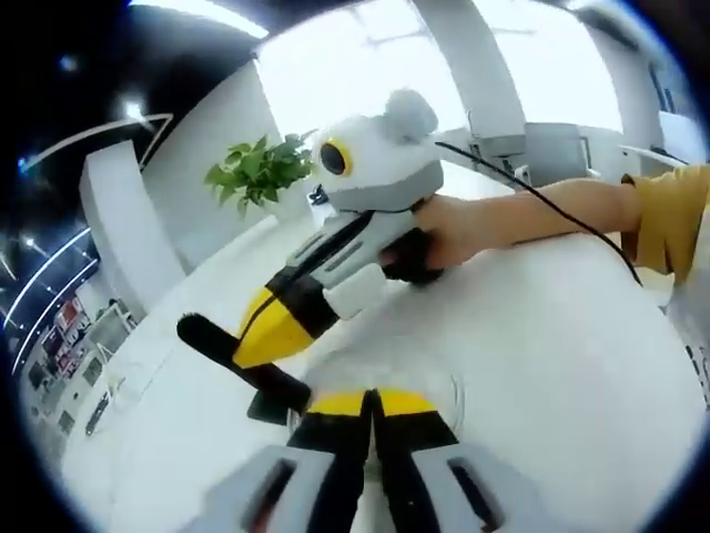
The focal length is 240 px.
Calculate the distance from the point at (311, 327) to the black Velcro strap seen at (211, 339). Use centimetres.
5.9 cm
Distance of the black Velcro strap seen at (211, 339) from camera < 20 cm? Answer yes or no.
yes
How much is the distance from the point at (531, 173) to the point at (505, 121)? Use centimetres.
62.2 cm
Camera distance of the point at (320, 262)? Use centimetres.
15.8 cm
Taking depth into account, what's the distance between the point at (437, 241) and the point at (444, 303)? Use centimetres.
4.9 cm
